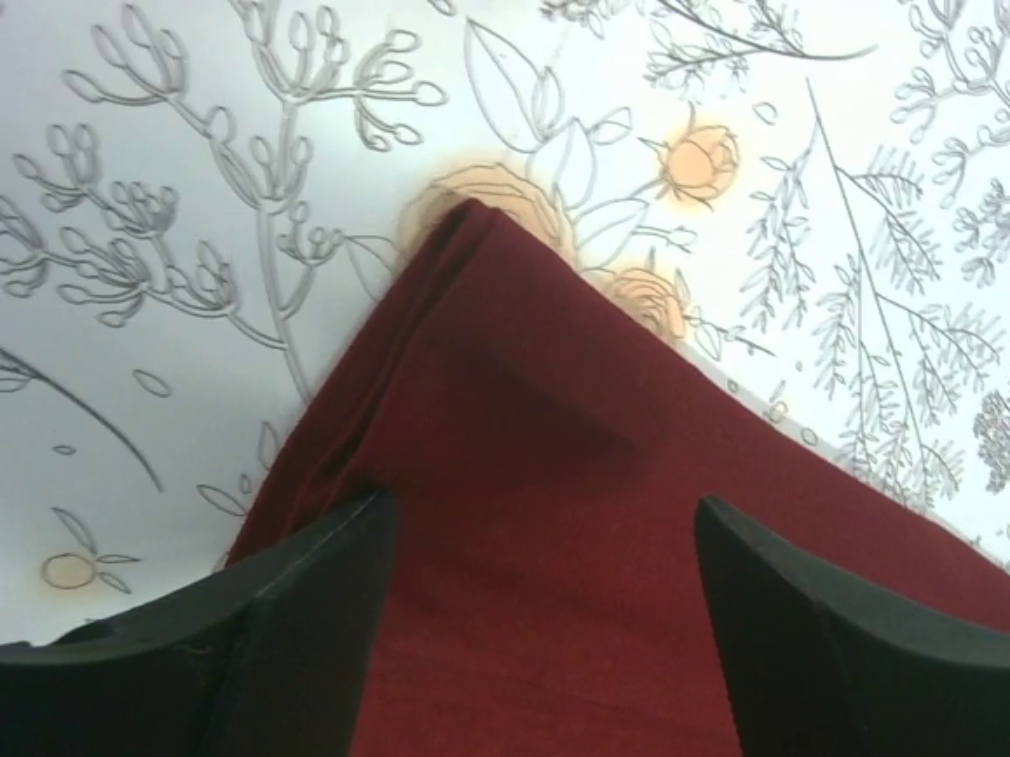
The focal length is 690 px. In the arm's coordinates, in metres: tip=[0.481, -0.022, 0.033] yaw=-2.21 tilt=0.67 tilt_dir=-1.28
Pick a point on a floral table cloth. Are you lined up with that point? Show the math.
Floral table cloth: at (850, 201)
Going straight down, the gripper lands at: (512, 481)
Gap right in the picture ≈ 0.095 m
Gap up in the picture ≈ 0.061 m
Picture right, in the arm's axes = (cos(yaw), sin(yaw)) = (cos(-2.21), sin(-2.21)) = (-0.597, -0.803)
Picture up, in the arm's axes = (-sin(yaw), cos(yaw)) = (0.803, -0.597)
Move = gap right × picture right + gap up × picture up = 0.095 × (-0.597, -0.803) + 0.061 × (0.803, -0.597) = (-0.008, -0.113) m
New position = tip + move = (0.481, -0.022) + (-0.008, -0.113) = (0.473, -0.135) m
Distance to move = √((-0.008)² + (-0.113)²) = 0.113 m
Lined up (within 0.02 m)? 0.113 ≥ 0.02, so no
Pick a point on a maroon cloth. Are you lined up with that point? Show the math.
Maroon cloth: at (545, 696)
Going straight down, the gripper lands at: (512, 481)
Gap right in the picture ≈ 0.009 m
Gap up in the picture ≈ -0.068 m
Picture right, in the arm's axes = (cos(yaw), sin(yaw)) = (cos(-2.21), sin(-2.21)) = (-0.597, -0.803)
Picture up, in the arm's axes = (-sin(yaw), cos(yaw)) = (0.803, -0.597)
Move = gap right × picture right + gap up × picture up = 0.009 × (-0.597, -0.803) + (-0.068) × (0.803, -0.597) = (-0.060, 0.033) m
New position = tip + move = (0.481, -0.022) + (-0.060, 0.033) = (0.421, 0.011) m
Distance to move = √((-0.060)² + 0.033²) = 0.068 m
Lined up (within 0.02 m)? 0.068 ≥ 0.02, so no
